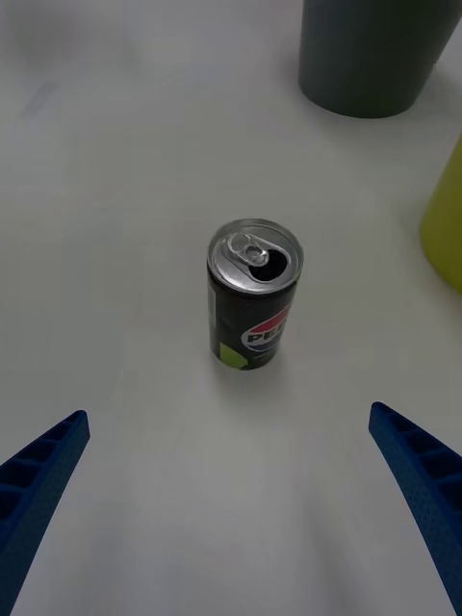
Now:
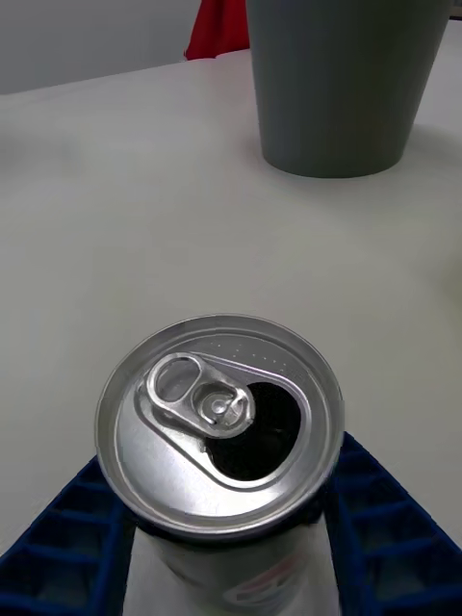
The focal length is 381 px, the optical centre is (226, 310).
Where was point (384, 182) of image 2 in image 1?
[392, 127]
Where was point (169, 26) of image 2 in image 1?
out of view
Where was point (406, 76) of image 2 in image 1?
[430, 37]
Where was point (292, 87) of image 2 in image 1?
[334, 30]
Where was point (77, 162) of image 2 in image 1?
[135, 61]
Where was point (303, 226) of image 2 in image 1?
[319, 157]
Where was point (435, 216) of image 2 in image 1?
[421, 164]
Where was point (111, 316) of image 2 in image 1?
[173, 207]
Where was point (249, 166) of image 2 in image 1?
[285, 91]
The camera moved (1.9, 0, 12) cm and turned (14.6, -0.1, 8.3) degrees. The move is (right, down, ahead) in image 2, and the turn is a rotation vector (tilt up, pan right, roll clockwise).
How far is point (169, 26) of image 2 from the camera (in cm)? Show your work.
Same point in image 1: out of view, so can't triangulate
Estimated depth ≈ 85.6 cm
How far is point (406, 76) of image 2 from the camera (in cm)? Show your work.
Same point in image 1: (430, 37)
Lens distortion: too large to triangulate
Estimated depth ≈ 31.6 cm
